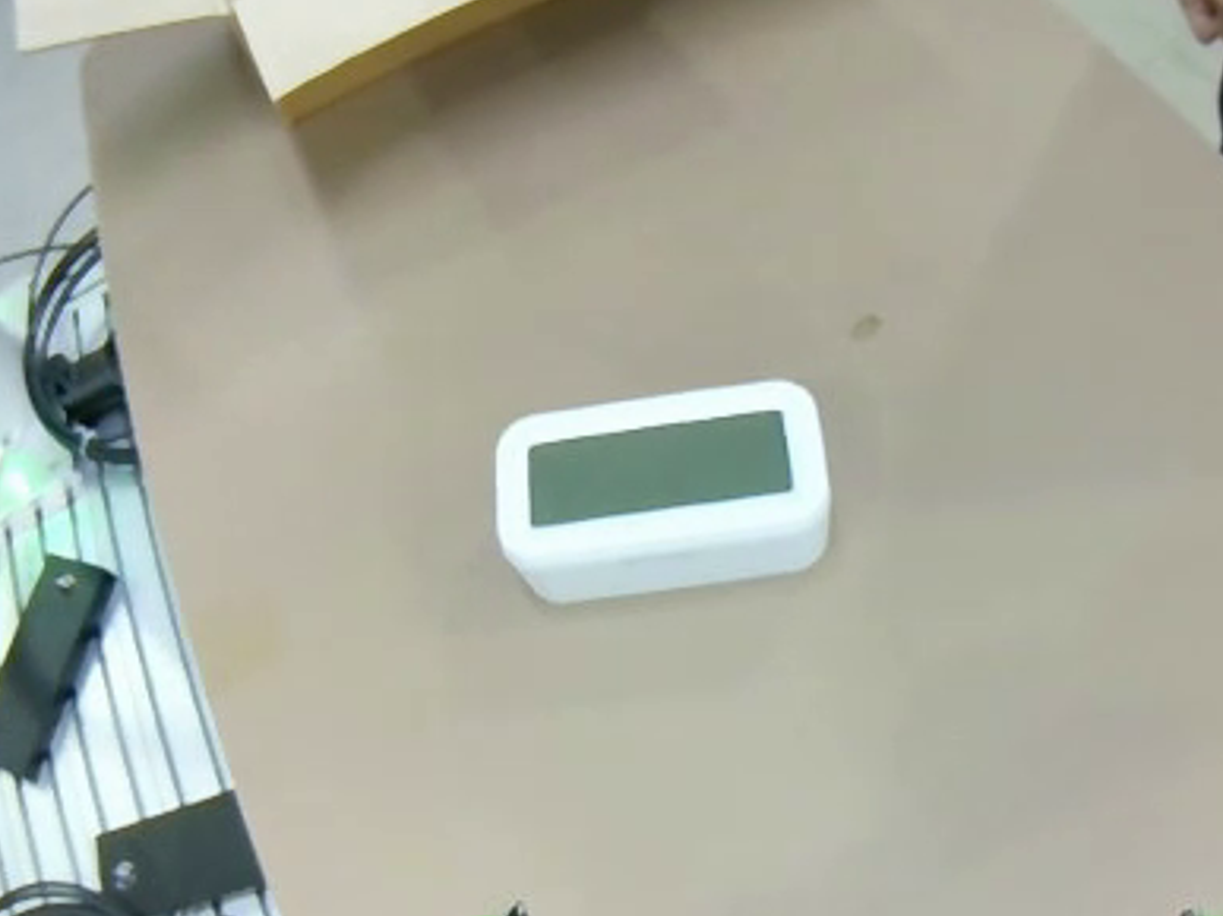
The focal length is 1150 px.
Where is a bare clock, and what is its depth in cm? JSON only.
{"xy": [662, 488], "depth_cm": 41.9}
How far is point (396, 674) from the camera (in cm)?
44.7
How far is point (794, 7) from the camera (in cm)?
57.8
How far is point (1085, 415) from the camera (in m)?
0.45
